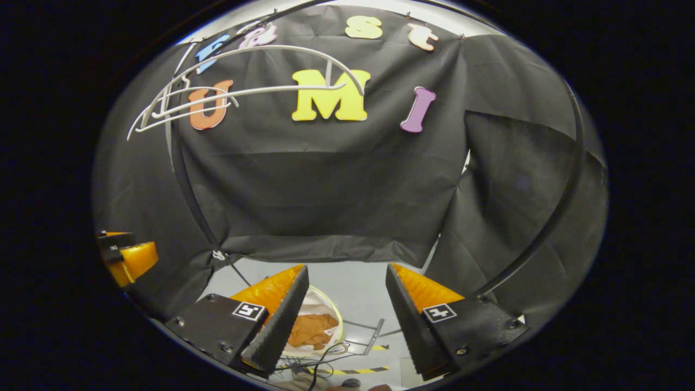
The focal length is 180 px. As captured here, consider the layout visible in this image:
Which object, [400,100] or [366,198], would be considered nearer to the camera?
[400,100]

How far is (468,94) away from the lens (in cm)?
64.1

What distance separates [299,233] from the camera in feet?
3.63

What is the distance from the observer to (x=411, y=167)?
93.5 centimetres

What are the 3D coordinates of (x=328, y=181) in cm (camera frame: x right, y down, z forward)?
(-10.2, -10.8, 89.2)

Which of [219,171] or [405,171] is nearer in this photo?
[219,171]

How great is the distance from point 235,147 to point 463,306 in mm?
929

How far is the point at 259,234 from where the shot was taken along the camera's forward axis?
1030 millimetres

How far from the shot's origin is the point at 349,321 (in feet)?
2.61

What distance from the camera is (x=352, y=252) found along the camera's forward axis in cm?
126.5

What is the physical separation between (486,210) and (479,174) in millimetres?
214

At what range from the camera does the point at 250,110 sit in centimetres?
59.6

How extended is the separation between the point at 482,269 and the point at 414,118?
2.971ft

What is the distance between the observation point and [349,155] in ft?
2.72

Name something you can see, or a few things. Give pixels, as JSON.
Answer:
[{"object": "hamper", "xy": [335, 314]}, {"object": "brown clothes", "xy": [312, 331]}]

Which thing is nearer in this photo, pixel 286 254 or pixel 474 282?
pixel 474 282

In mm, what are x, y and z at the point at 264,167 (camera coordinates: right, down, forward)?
(-409, -179, 764)

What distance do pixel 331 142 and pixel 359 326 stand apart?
113.7cm
